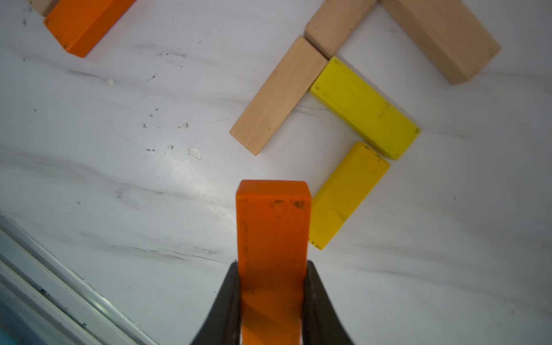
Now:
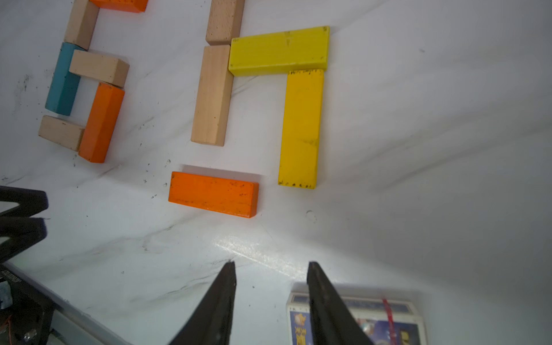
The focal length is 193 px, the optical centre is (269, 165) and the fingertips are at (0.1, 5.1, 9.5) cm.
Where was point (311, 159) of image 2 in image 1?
[333, 229]
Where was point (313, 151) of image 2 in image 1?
[339, 224]
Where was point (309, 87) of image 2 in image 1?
[370, 171]
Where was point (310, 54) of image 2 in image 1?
[391, 144]
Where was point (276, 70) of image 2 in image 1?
[351, 126]
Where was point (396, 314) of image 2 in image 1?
out of view
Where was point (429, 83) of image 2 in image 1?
[440, 224]
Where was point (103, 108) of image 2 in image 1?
out of view
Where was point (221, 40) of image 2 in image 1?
[322, 47]
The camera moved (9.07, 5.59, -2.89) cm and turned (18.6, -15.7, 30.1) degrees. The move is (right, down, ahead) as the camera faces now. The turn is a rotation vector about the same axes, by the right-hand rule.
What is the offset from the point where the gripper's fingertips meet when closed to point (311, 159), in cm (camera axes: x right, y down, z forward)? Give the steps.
Same point in image 1: (333, 229)
Lens distortion: small
With the camera's turn undone = (333, 229) rotated by (-18.6, 15.7, -30.1) degrees = (469, 251)
Shift in x = 469 − 311 = 158 px
Pixels from centre = 469 − 269 = 200 px
Depth = (focal length × move right − pixels from centre × move ahead) ÷ shift = (193 × 9.07 − 200 × (-2.89)) ÷ 158 = (1750.51 − (-578)) ÷ 158 = 2328.51 ÷ 158 = 14.7 cm
Right of the camera = (x − centre x) × depth ÷ focal length = (311 − 269) × 14.7 ÷ 193 = 3.2 cm
Down from the camera = (y − centre y) × depth ÷ focal length = (159 − 165) × 14.7 ÷ 193 = -0.5 cm
From the fingertips = (right, down, depth) − fingertips = (3.2, -0.5, 14.7) − (0.1, 5.1, 9.5) = (3.1, -5.6, 5.2) cm
If I closed now, would that point be between the fingertips? no
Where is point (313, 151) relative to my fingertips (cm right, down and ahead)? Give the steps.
Same point in image 1: (339, 224)
Lens distortion: small
With the camera's turn undone = (339, 224) rotated by (-18.6, 15.7, -30.1) degrees = (471, 241)
Shift in x = 471 − 313 = 158 px
Pixels from centre = 471 − 269 = 202 px
Depth = (focal length × move right − pixels from centre × move ahead) ÷ shift = (193 × 9.07 − 202 × (-2.89)) ÷ 158 = (1750.51 − (-583.78)) ÷ 158 = 2334.29 ÷ 158 = 14.8 cm
Right of the camera = (x − centre x) × depth ÷ focal length = (313 − 269) × 14.8 ÷ 193 = 3.4 cm
Down from the camera = (y − centre y) × depth ÷ focal length = (151 − 165) × 14.8 ÷ 193 = -1.1 cm
From the fingertips = (right, down, depth) − fingertips = (3.4, -1.1, 14.8) − (0.1, 5.1, 9.5) = (3.3, -6.2, 5.3) cm
If I closed now, would that point be between the fingertips? no
